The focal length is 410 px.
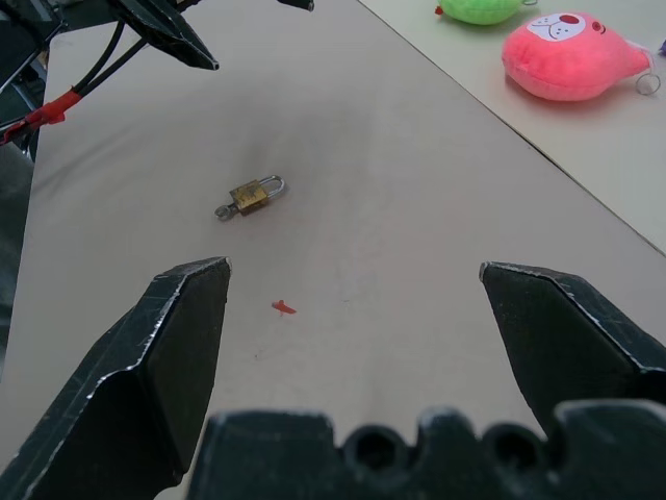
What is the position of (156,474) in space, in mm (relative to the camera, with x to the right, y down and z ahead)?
(-28, 36, 65)

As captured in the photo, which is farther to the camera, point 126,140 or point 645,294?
point 126,140

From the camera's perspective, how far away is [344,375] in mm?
218

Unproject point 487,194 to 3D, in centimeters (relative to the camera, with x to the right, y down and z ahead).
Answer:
(10.9, -3.8, 29.0)

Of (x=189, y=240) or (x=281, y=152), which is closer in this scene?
(x=189, y=240)

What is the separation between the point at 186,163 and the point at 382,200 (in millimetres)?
169

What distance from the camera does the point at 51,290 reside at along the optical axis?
0.274 meters

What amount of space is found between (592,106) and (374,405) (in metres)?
0.301

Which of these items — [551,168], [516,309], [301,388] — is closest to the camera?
[516,309]

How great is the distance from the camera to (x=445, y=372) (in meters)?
0.213

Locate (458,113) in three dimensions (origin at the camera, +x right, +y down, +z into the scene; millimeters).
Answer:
(108, -115, 353)

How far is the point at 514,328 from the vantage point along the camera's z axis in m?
0.089

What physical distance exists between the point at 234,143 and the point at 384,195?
0.471 feet

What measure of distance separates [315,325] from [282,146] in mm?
171

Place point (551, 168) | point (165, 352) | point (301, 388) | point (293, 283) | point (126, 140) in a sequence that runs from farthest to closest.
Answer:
point (126, 140) → point (551, 168) → point (293, 283) → point (301, 388) → point (165, 352)

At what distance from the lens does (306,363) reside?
0.735 feet

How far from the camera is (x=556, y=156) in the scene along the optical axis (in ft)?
1.001

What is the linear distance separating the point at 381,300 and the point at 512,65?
0.242 meters

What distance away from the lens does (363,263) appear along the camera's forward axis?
262 mm

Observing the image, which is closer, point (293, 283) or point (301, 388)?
point (301, 388)

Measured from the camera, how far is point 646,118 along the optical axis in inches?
12.64

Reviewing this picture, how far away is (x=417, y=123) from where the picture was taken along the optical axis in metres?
0.349

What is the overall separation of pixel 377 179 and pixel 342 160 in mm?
35
